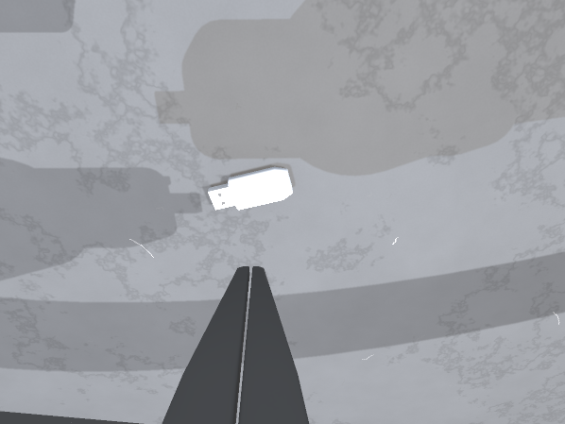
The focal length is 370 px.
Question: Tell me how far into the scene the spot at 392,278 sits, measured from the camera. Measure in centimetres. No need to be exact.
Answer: Approx. 24 centimetres.

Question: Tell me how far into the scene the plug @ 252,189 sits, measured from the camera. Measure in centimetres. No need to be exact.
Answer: Approx. 19 centimetres.

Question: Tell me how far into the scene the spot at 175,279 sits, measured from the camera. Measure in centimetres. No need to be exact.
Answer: Approx. 24 centimetres.

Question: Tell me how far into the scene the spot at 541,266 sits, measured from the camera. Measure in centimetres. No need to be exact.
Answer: Approx. 24 centimetres.

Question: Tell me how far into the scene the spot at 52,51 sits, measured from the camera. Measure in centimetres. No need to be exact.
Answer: Approx. 16 centimetres.

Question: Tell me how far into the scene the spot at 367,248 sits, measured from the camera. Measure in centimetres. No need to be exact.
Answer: Approx. 23 centimetres.

